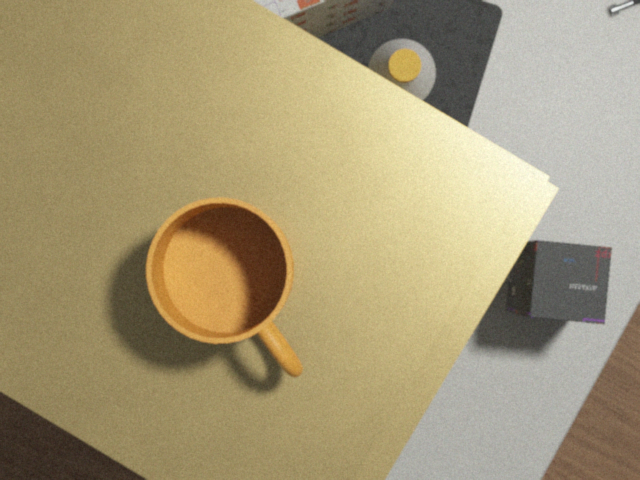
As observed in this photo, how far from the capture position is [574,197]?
5.513 feet

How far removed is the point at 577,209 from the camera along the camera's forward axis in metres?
1.680

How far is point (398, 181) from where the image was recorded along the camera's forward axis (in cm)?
102.5

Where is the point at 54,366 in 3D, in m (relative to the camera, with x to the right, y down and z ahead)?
(-0.169, 0.080, 1.024)

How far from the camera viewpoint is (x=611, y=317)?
66.10 inches

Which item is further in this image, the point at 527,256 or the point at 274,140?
the point at 527,256

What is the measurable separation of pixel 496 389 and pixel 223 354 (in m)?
0.703

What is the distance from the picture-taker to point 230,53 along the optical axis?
1026mm

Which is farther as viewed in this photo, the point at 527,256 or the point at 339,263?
the point at 527,256

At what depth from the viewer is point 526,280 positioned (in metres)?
1.534

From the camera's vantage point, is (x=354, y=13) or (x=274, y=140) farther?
(x=354, y=13)

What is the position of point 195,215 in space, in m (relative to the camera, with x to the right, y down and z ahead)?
(-0.079, -0.016, 1.021)

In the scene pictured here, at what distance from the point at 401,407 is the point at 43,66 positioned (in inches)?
12.38

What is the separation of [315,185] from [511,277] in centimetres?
66.5

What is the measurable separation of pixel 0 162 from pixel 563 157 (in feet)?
2.626

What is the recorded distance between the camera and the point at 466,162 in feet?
3.364

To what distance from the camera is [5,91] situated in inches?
40.39
